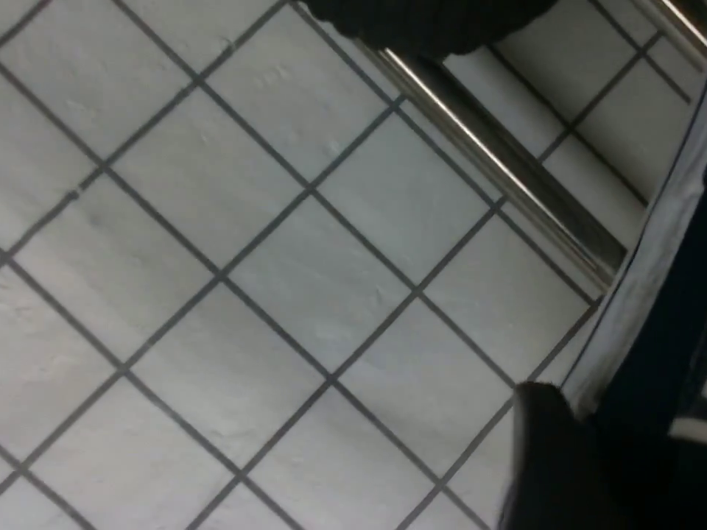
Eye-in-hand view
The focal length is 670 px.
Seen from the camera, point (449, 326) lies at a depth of 216mm.
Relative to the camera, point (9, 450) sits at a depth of 206mm.
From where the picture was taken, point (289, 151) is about 220mm away.
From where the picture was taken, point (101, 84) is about 217mm away.
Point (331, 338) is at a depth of 213mm.
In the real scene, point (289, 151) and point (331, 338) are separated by 63mm, point to point.
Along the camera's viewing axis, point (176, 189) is 216mm out.
